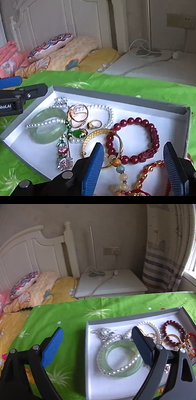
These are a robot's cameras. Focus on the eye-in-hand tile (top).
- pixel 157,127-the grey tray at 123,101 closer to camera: Pixel 157,127
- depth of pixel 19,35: 1599 mm
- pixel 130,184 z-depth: 153 mm
